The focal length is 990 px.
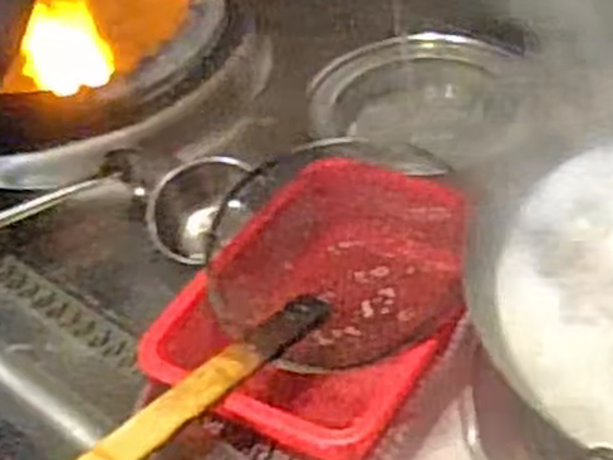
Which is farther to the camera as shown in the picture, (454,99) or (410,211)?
(454,99)

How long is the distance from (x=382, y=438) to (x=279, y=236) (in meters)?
0.252

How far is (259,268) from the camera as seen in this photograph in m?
1.058

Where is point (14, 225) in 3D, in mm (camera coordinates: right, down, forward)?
(-343, -6, 1228)

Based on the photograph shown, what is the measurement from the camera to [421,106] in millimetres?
1276

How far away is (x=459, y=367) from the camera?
3.288 ft

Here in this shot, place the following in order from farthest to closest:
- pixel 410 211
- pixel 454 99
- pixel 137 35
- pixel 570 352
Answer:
pixel 137 35 → pixel 454 99 → pixel 410 211 → pixel 570 352

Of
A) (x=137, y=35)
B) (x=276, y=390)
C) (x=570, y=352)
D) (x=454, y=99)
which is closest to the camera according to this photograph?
(x=570, y=352)

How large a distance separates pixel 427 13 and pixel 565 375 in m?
0.628

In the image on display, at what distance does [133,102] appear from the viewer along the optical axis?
136.1cm

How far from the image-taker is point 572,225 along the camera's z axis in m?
0.911

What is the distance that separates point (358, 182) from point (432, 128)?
0.177m

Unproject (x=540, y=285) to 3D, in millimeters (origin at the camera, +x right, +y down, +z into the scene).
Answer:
(206, 49, 857)

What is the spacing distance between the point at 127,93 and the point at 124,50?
0.991 feet

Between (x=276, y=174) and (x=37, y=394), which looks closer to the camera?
(x=37, y=394)

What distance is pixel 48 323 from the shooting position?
1095mm

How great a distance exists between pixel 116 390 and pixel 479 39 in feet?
2.023

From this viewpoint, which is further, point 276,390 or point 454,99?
point 454,99

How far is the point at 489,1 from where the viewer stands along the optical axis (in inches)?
48.82

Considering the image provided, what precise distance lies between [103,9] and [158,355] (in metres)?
0.777

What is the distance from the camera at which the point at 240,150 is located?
1.378 metres

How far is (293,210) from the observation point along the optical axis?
1116 millimetres

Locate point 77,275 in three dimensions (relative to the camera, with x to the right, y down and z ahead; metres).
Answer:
(-0.269, 0.054, 1.221)
